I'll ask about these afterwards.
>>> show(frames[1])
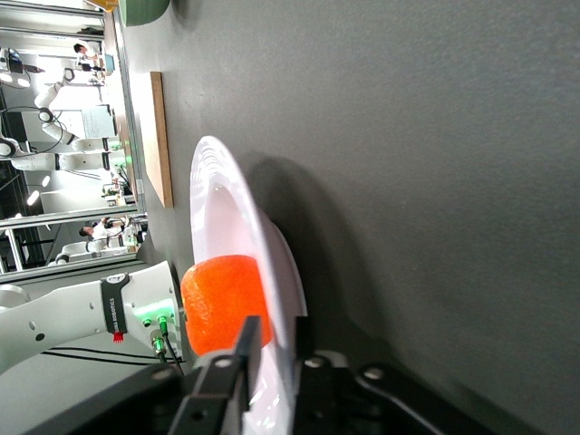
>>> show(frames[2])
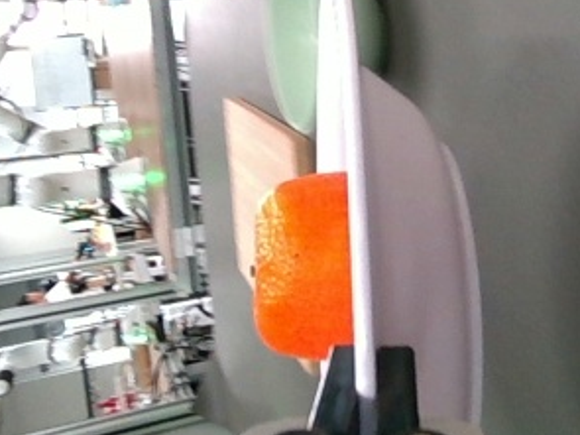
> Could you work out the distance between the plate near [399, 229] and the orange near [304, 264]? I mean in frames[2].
As the crow flies, the plate near [399, 229] to the orange near [304, 264] is 46 millimetres.
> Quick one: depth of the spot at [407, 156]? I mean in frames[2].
The camera is separated from the spot at [407, 156] by 168 millimetres.
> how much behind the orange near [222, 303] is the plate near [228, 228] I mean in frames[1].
Depth-wise, the plate near [228, 228] exceeds the orange near [222, 303] by 76 millimetres.
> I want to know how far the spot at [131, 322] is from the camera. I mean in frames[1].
The spot at [131, 322] appears at a camera distance of 731 millimetres.
